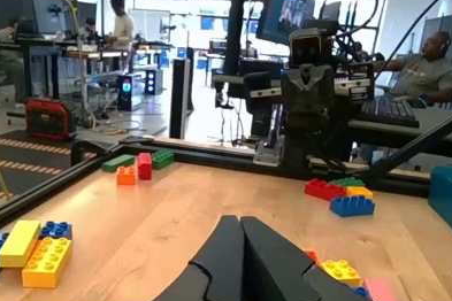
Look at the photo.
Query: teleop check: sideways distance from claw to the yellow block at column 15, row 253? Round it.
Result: Left 8 inches.
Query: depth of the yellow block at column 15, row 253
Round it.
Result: 14 inches.
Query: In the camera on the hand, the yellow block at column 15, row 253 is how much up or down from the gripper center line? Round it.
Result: Down 5 inches.
